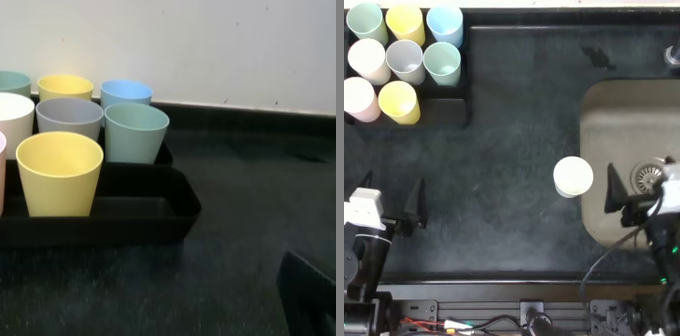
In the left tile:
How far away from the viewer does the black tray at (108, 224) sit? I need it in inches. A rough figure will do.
around 11 in
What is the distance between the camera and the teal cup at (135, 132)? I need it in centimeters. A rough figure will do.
around 33 cm
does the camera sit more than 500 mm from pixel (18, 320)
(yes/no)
no
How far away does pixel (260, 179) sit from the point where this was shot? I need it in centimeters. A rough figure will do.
around 47 cm
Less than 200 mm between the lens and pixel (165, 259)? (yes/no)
no
